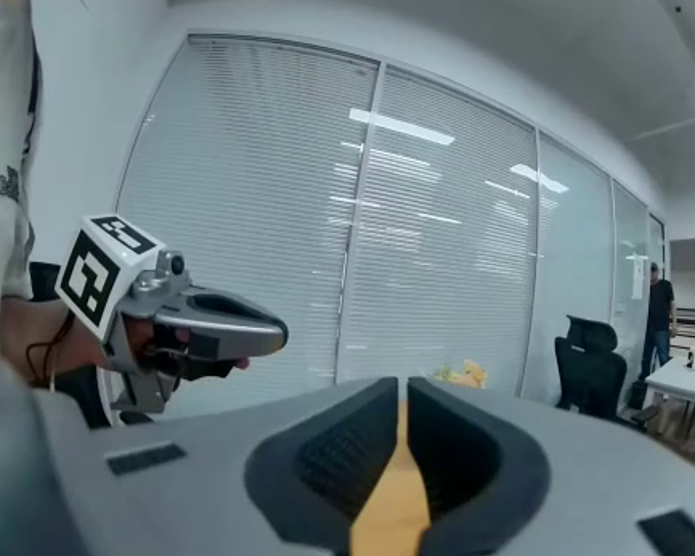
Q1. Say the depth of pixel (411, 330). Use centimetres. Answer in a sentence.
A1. In camera coordinates, pixel (411, 330) has a depth of 110.4 centimetres.

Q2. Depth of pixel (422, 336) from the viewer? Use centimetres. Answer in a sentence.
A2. Looking through the camera, pixel (422, 336) is about 111.4 centimetres away.

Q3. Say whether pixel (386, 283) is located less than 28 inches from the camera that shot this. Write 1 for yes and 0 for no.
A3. 0

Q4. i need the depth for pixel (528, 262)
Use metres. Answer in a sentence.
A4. The distance between the lens and pixel (528, 262) is 1.173 metres.

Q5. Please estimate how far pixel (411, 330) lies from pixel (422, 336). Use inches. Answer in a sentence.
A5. A string stretched from pixel (411, 330) to pixel (422, 336) would measure 2.8 inches.

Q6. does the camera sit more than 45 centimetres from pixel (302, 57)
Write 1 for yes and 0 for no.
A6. 1

